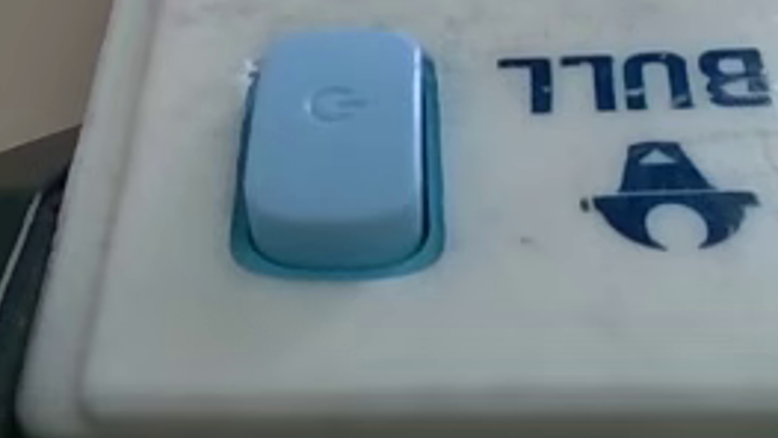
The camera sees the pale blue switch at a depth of 7.3 cm.
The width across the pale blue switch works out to 1.1 cm.
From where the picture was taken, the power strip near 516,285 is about 6.7 cm away.
